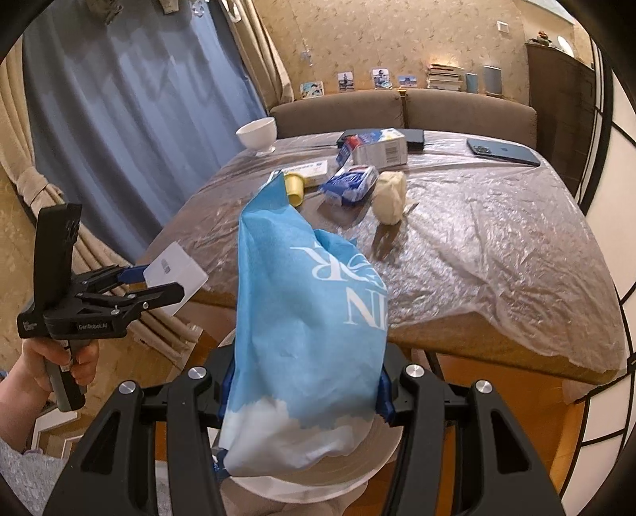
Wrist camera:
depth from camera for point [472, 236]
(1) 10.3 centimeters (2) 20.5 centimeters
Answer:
(2) 20.5 centimeters
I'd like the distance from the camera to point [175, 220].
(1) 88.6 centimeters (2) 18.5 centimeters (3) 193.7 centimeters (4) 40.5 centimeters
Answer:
(4) 40.5 centimeters
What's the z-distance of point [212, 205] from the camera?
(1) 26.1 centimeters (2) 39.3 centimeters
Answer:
(2) 39.3 centimeters
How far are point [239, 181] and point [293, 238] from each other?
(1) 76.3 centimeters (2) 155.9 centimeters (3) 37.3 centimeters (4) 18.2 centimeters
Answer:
(3) 37.3 centimeters
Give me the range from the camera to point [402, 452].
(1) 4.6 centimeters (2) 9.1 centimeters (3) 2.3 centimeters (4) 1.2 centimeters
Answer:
(1) 4.6 centimeters
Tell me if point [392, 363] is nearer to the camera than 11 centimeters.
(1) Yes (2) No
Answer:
(1) Yes
